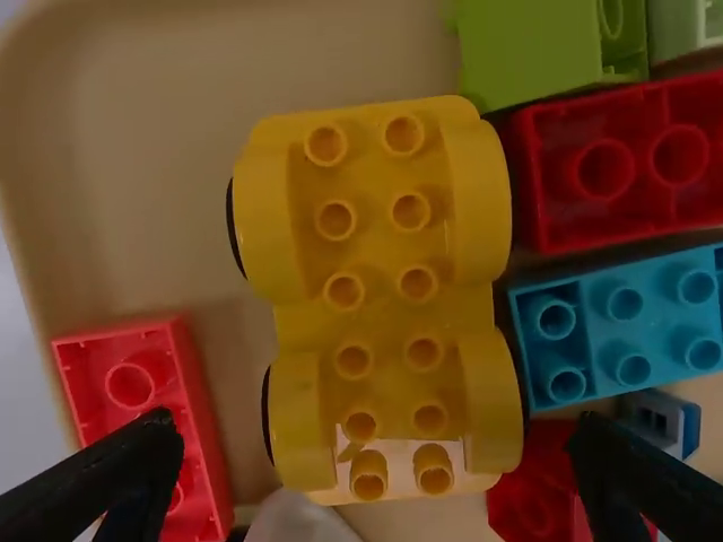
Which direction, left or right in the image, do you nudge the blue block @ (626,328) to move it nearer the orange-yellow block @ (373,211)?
left
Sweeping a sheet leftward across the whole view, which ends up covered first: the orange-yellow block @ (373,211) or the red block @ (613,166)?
the red block
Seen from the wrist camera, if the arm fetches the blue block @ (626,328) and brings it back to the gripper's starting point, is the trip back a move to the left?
yes
